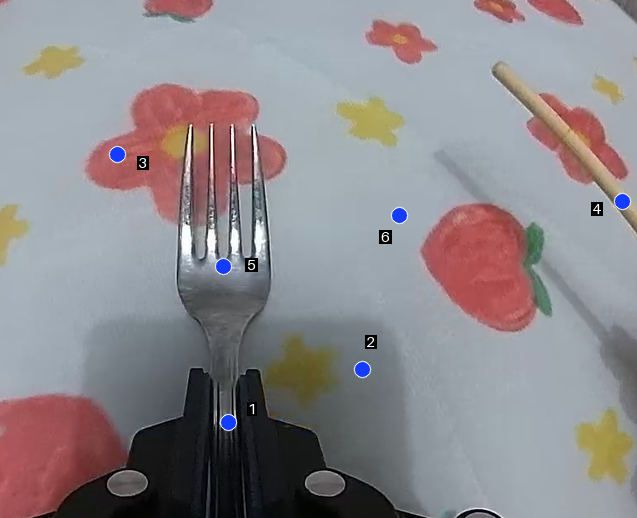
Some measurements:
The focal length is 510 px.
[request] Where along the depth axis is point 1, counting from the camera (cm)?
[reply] 12 centimetres.
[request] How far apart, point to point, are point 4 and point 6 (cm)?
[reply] 8 centimetres.
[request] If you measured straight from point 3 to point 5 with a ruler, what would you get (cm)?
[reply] 6 centimetres.
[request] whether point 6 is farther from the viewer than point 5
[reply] Yes.
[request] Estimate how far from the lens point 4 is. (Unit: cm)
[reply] 12 centimetres.
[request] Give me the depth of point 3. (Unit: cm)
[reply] 17 centimetres.
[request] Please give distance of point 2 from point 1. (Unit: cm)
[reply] 4 centimetres.
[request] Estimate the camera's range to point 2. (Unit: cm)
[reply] 15 centimetres.
